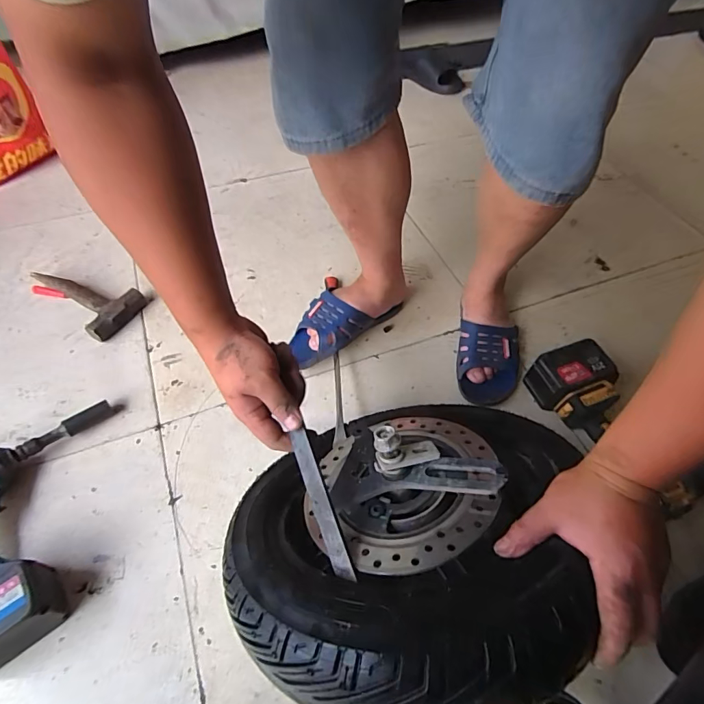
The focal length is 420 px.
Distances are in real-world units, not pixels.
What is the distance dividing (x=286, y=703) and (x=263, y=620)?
8.70 inches

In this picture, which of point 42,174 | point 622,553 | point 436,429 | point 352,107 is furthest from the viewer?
point 42,174

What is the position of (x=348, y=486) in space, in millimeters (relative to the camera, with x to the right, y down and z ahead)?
(-4, 132, 417)

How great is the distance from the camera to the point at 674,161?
5.417ft

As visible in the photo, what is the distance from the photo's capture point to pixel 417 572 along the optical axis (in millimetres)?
339

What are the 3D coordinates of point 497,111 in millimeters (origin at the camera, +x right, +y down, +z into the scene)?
(145, -239, 423)

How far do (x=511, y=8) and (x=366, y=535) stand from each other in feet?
1.572

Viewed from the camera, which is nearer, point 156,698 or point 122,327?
point 156,698

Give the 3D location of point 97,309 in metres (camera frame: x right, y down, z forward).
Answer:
(-0.448, -0.075, 0.747)

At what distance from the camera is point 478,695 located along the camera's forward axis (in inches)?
10.74

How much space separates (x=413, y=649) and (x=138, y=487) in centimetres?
46.2

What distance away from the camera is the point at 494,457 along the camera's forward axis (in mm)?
421

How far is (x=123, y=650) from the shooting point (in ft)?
1.603

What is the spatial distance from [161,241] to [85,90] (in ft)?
0.358

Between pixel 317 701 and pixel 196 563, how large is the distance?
29.8cm

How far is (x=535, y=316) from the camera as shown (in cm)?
79.2

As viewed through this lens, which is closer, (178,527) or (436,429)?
(436,429)

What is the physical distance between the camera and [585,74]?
0.345 metres

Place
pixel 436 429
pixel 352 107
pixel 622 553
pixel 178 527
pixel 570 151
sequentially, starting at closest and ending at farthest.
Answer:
1. pixel 622 553
2. pixel 570 151
3. pixel 352 107
4. pixel 436 429
5. pixel 178 527

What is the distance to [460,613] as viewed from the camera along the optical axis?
30.2 cm

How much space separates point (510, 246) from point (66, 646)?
2.391ft

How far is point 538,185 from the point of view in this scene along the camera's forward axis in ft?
1.369

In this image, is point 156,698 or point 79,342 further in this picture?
point 79,342
